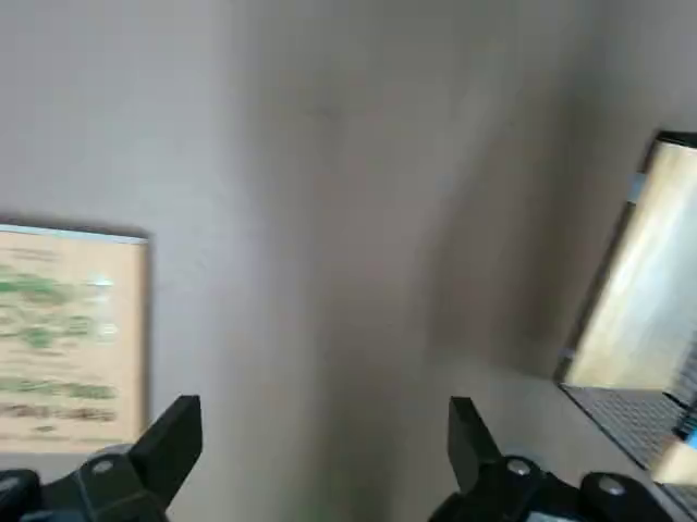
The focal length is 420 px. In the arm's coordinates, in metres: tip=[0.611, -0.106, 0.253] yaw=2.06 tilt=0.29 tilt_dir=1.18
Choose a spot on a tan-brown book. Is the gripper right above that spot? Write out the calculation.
Tan-brown book: at (65, 337)
Going straight down, the gripper lands at: (294, 230)
Error right in the image ≈ -0.211 m
Error up in the image ≈ -0.086 m
Image right, in the arm's axes = (cos(yaw), sin(yaw)) = (cos(2.06), sin(2.06)) = (-0.470, 0.883)
Image up, in the arm's axes = (-sin(yaw), cos(yaw)) = (-0.883, -0.470)
Move = error right × image right + error up × image up = -0.211 × (-0.470, 0.883) + (-0.086) × (-0.883, -0.470) = (0.175, -0.146) m
New position = tip + move = (0.611, -0.106) + (0.175, -0.146) = (0.786, -0.252) m
Length of the move = √(0.175² + (-0.146)²) = 0.228 m
Lined up (within 0.02 m)? 0.228 ≥ 0.02, so no
